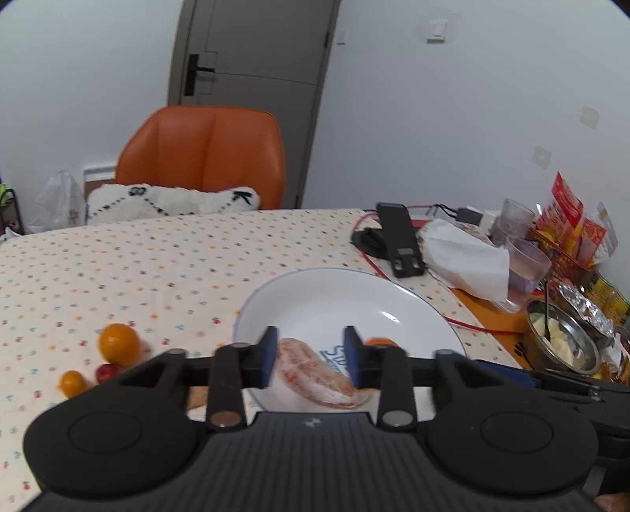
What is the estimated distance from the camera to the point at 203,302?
0.946ft

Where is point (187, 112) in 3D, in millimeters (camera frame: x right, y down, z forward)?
(-353, -401, 692)

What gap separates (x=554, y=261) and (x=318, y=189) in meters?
1.393

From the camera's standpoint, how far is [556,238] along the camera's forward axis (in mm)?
527

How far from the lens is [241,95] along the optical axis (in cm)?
139.8

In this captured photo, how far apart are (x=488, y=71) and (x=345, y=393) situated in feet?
3.252

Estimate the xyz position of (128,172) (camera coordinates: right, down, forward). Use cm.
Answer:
(-48.7, -22.1, 63.5)

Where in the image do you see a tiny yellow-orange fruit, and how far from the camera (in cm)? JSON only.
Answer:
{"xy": [73, 383], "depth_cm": 14.9}

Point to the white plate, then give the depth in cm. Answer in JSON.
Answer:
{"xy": [327, 299], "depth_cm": 30.1}

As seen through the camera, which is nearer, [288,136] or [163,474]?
[163,474]

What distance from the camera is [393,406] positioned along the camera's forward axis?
64 mm

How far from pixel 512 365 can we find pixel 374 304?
0.186m

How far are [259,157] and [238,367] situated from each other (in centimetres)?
66.9

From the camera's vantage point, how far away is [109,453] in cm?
3.9

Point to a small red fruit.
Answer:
(107, 372)

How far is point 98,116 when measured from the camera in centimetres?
108.6

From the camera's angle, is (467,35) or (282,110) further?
(282,110)

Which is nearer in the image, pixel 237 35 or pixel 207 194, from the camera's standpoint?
pixel 207 194

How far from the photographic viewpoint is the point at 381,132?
118.6cm

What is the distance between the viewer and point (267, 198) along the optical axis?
0.674m
